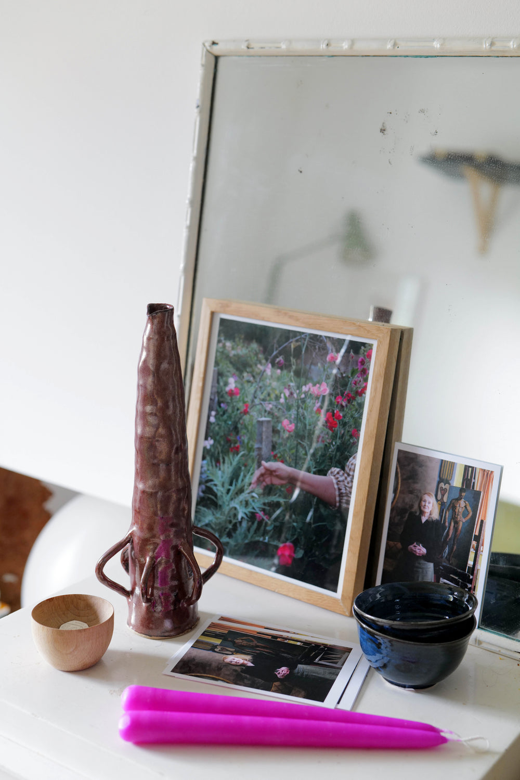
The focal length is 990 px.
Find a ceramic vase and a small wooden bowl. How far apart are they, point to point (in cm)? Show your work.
Ceramic vase: pixel (161, 495), depth ≈ 94.8 cm
Small wooden bowl: pixel (76, 639), depth ≈ 87.3 cm
Gap across the image ≈ 13.7 cm
Depth gap = 94.8 - 87.3 = 7.5 cm
Total distance = √(gap across the image² + depth gap²) = √(13.7² + 7.5²) = 15.6 cm
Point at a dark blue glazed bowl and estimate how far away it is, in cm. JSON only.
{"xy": [412, 656], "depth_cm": 86.5}
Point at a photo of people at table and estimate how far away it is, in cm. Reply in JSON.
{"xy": [267, 661], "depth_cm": 92.1}
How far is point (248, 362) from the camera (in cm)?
110.1
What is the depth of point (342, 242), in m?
1.04
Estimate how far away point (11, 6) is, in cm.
128.0
